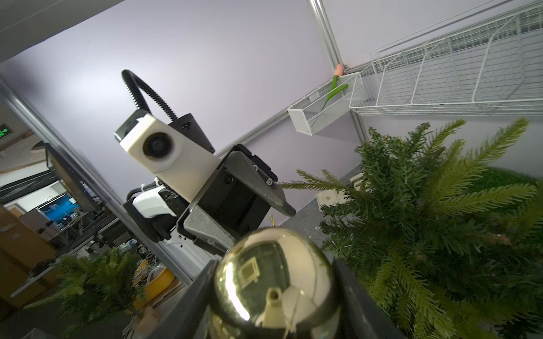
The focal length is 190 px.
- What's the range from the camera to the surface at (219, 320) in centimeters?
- About 6.5 centimeters.
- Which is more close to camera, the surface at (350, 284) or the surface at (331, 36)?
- Closer: the surface at (350, 284)
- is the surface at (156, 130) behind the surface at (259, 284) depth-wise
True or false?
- True.
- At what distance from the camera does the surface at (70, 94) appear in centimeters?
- I'd estimate 60.6 centimeters.
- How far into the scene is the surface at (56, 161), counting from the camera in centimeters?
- The camera is 58.9 centimeters from the surface at (56, 161).
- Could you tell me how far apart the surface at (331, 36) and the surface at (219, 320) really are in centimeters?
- Close to 93.4 centimeters.
